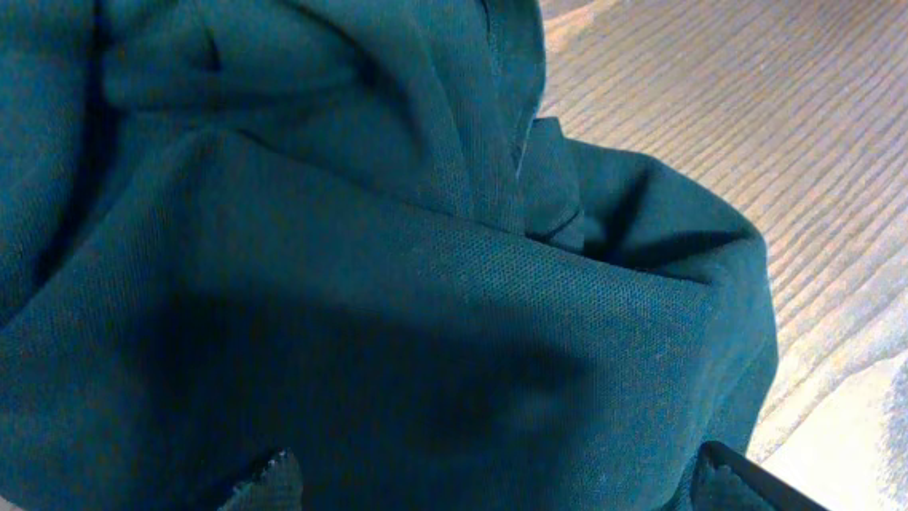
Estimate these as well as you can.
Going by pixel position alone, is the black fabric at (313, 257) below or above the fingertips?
Above
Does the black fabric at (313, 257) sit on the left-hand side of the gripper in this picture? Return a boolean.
True
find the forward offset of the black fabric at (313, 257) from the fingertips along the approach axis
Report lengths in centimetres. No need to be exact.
4
